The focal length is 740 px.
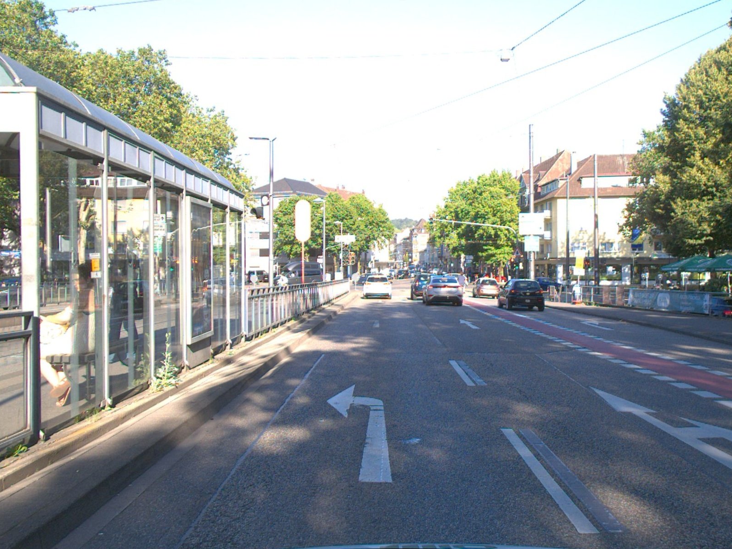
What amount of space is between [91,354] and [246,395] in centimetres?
269

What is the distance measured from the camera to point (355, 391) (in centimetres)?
978

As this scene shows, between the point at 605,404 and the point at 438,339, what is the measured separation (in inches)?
359

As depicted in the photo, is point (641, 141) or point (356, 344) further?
point (641, 141)

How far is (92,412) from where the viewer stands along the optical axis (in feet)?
22.4

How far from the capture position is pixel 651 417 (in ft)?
26.4

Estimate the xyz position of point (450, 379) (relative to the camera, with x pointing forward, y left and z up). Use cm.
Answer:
(1090, -125, -149)

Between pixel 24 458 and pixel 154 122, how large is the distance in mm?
55514

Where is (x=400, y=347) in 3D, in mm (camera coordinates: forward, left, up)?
(15738, -727, -1495)

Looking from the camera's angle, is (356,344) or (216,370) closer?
(216,370)

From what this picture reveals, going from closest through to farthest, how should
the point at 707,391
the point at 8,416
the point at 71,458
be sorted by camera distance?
the point at 71,458, the point at 8,416, the point at 707,391

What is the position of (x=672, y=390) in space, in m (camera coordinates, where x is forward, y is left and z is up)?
(9.97, -4.21, -1.51)

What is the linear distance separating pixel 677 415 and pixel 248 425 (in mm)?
4754

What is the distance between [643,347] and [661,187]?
4111 centimetres

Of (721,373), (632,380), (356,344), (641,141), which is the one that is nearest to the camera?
(632,380)

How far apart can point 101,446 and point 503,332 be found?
15.6 m

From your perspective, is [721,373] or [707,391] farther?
[721,373]

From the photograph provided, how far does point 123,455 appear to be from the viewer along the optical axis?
225 inches

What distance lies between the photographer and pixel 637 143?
73.8 m

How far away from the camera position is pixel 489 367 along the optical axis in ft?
41.1

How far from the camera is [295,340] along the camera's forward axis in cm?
1606

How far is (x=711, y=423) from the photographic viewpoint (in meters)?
7.78

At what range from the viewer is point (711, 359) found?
13799mm
